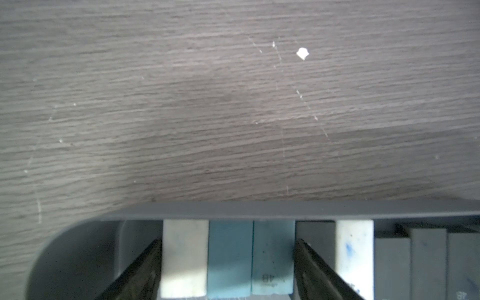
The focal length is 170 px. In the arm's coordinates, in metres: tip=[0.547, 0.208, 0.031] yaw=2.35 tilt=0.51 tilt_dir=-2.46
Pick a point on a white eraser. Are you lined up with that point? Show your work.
White eraser: pixel (184, 257)
Spot straight below the gripper: (233, 246)
Offset right in the picture ≈ -0.025 m
Offset up in the picture ≈ 0.002 m
Picture right, in the arm's axes = (cos(yaw), sin(yaw)) = (cos(2.35), sin(2.35)) = (-0.703, 0.711)
Picture up, in the arm's axes = (-sin(yaw), cos(yaw)) = (-0.711, -0.703)
Move = offset right * picture right + offset up * picture up = -0.025 * (-0.703, 0.711) + 0.002 * (-0.711, -0.703) = (0.016, -0.019) m
Target = tip + move = (0.547, 0.208) + (0.016, -0.019) = (0.563, 0.189) m
Length of the move = sqrt(0.016^2 + (-0.019)^2) = 0.025 m
Lined up (within 0.02 m)? 0.025 >= 0.02, so no
